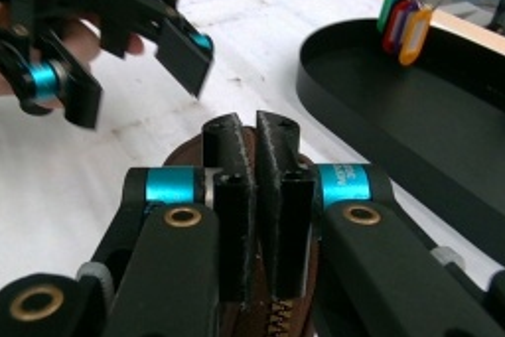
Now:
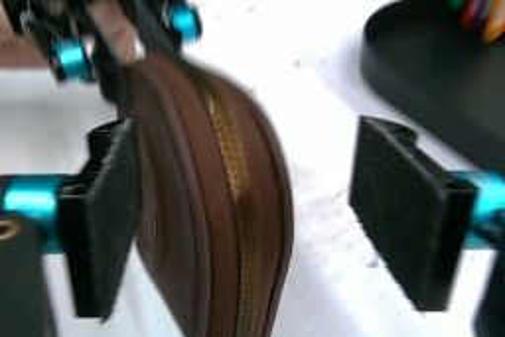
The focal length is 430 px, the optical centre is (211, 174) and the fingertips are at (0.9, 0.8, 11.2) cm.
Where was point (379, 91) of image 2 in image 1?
[310, 109]
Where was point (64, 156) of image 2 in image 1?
[0, 170]
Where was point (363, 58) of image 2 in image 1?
[299, 77]
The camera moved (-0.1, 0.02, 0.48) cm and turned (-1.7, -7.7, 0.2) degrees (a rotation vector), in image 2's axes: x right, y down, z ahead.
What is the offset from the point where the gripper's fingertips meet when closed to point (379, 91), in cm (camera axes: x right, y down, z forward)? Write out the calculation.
Same point in image 1: (310, 109)
Lens distortion: small
Corrected for the turn = (310, 109) rotated by (1.7, 7.7, -0.2) degrees = (374, 92)
Parallax in x = 374 − 379 = -5 px, too small to triangulate
Estimated depth ≈ 30.6 cm
Right of the camera = (x − centre x) × depth / focal length = (379 − 211) × 30.6 / 430 = 12.0 cm
Down from the camera = (y − centre y) × depth / focal length = (91 − 174) × 30.6 / 430 = -5.9 cm
Offset = (right, down, depth) − fingertips = (12.0, -5.9, 30.6) − (0.9, 0.8, 11.2) = (11.1, -6.7, 19.4) cm
Would closing now pinch that exact spot? no
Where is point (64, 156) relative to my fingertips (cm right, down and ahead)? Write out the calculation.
Same point in image 1: (0, 170)
Lens distortion: small
Corrected for the turn = (0, 170) rotated by (1.7, 7.7, -0.2) degrees = (68, 158)
Parallax in x = 68 − 64 = 4 px, too small to triangulate
Estimated depth ≈ 30.8 cm
Right of the camera = (x − centre x) × depth / focal length = (64 − 211) × 30.8 / 430 = -10.5 cm
Down from the camera = (y − centre y) × depth / focal length = (156 − 174) × 30.8 / 430 = -1.3 cm
Offset = (right, down, depth) − fingertips = (-10.5, -1.3, 30.8) − (0.9, 0.8, 11.2) = (-11.4, -2.1, 19.6) cm
Would closing now pinch that exact spot? no
